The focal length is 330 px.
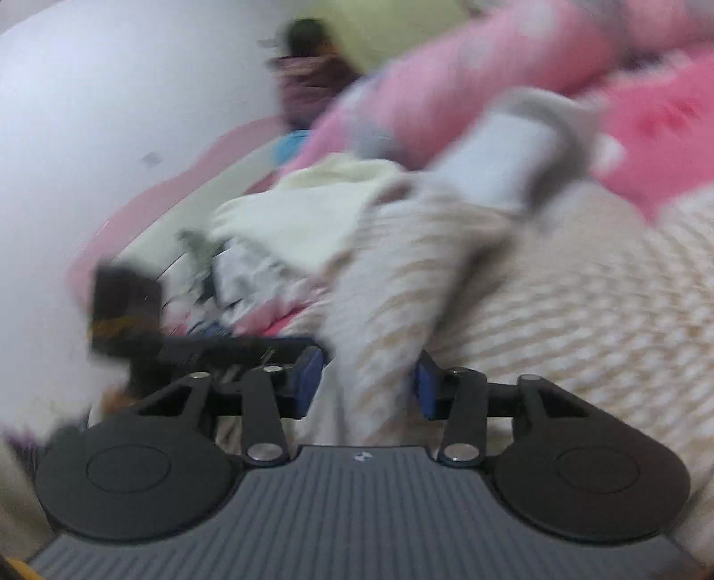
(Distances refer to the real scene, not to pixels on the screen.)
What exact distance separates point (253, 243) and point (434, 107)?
470 mm

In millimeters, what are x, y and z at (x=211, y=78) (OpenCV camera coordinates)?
(-923, -1285, 1639)

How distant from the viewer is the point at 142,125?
136.1 centimetres

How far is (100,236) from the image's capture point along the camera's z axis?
115.3 cm

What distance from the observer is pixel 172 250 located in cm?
130.3

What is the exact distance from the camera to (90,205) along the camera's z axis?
1164 millimetres

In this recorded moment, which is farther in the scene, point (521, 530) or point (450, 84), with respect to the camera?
point (450, 84)

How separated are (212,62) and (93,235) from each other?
133.2 cm

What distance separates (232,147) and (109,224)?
0.810m

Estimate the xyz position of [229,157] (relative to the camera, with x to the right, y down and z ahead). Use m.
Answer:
(-0.715, -0.695, 1.635)

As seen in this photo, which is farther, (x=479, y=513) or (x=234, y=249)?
(x=234, y=249)

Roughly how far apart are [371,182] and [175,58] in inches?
72.47

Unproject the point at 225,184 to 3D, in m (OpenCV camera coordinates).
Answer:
(-0.684, -0.512, 1.545)

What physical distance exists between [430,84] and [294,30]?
0.776 meters

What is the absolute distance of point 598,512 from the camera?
1.34 inches

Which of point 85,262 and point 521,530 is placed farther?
point 85,262

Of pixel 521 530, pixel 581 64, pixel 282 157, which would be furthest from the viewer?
pixel 282 157

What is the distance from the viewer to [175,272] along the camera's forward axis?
1.242 m

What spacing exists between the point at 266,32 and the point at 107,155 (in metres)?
1.555

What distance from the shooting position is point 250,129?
175.8 centimetres

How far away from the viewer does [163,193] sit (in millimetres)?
1385

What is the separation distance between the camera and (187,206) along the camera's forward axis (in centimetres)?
140.7

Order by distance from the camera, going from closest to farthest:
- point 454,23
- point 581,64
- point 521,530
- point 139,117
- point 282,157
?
point 521,530, point 581,64, point 282,157, point 139,117, point 454,23
